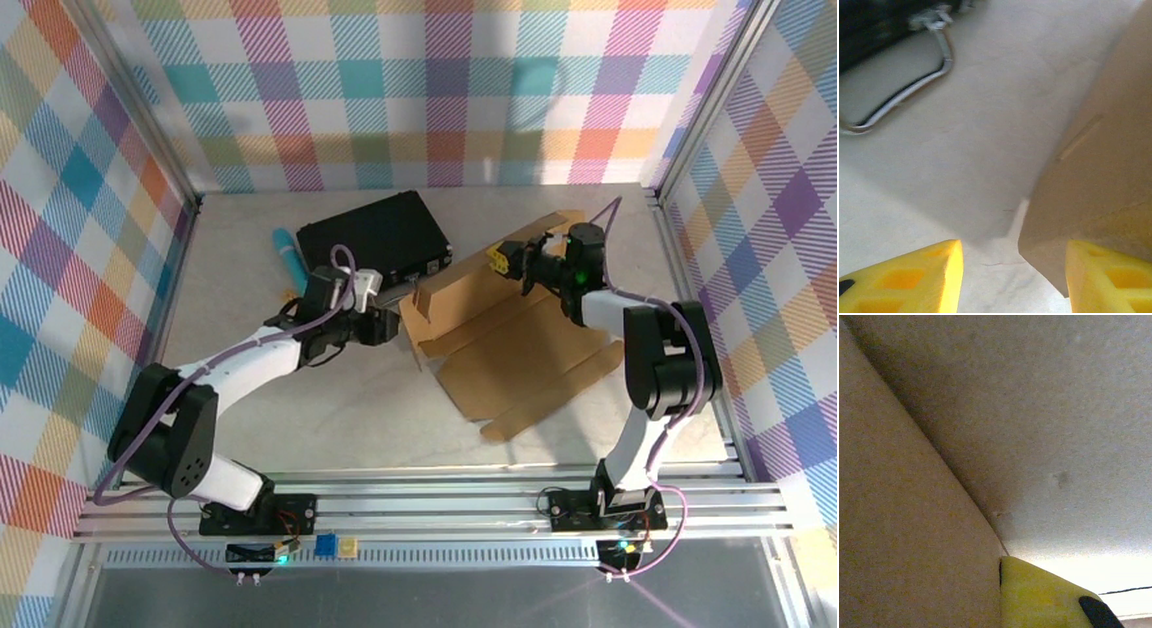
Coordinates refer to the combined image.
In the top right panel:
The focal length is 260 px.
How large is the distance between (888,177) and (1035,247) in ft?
0.352

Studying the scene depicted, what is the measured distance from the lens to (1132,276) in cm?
6.8

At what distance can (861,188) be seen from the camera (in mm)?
168

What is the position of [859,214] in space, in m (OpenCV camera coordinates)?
(-0.084, 0.036, 0.164)

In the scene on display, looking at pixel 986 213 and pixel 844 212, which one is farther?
pixel 986 213

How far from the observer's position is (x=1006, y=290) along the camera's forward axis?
0.606ft

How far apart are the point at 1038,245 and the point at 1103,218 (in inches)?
2.08

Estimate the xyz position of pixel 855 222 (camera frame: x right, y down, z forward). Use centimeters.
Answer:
(-8.6, 4.0, 16.2)

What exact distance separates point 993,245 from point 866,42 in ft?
0.529

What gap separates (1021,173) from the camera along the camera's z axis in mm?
215

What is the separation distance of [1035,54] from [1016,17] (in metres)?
0.045

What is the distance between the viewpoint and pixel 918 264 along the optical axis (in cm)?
7.3

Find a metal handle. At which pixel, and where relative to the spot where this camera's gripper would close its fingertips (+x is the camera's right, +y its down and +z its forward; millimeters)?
(905, 91), offset (-73, -83, 101)

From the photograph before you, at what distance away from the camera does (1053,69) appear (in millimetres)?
262

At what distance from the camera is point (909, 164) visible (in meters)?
0.183

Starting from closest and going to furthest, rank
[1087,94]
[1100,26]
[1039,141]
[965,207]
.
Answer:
[965,207] → [1039,141] → [1087,94] → [1100,26]

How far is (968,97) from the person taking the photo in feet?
0.705

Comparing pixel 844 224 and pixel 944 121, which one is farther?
pixel 944 121
